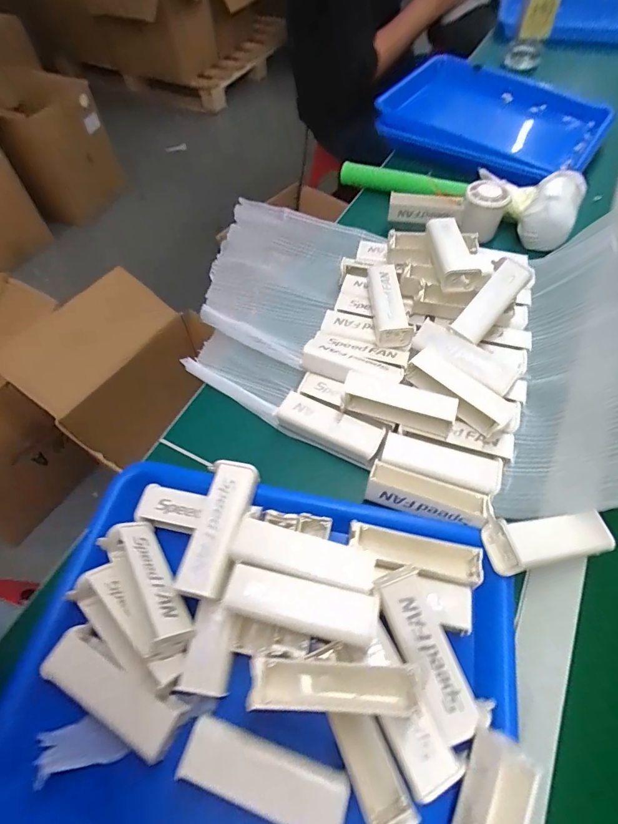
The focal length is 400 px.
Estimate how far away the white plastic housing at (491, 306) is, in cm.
39.8
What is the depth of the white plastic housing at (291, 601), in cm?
28.5
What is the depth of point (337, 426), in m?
0.38
